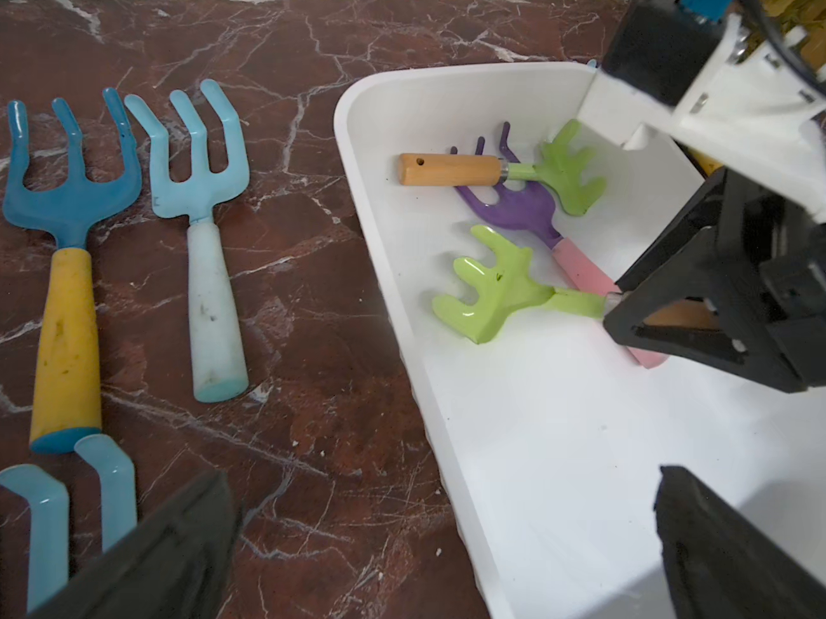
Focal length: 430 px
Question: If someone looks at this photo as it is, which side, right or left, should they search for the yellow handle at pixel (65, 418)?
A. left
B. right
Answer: A

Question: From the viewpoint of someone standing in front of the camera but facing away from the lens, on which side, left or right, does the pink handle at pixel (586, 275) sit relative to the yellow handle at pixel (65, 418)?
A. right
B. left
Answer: A

